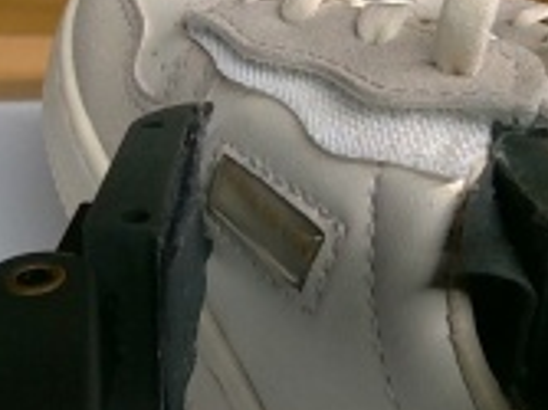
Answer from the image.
Say whether the surface at (x=506, y=332) sits closer to the lens than the surface at (x=31, y=152) does.
(a) Yes
(b) No
(a)
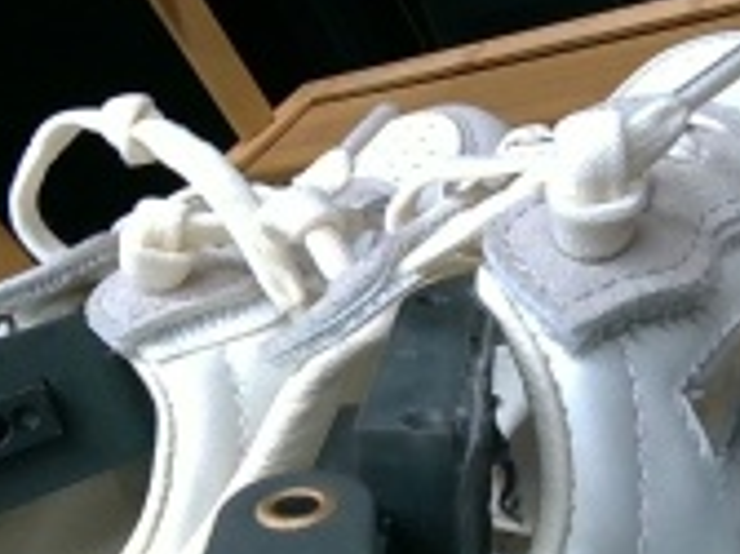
Say whether the surface at (x=445, y=285) sits closer to the lens than the surface at (x=254, y=409) does.
(a) Yes
(b) No
(a)
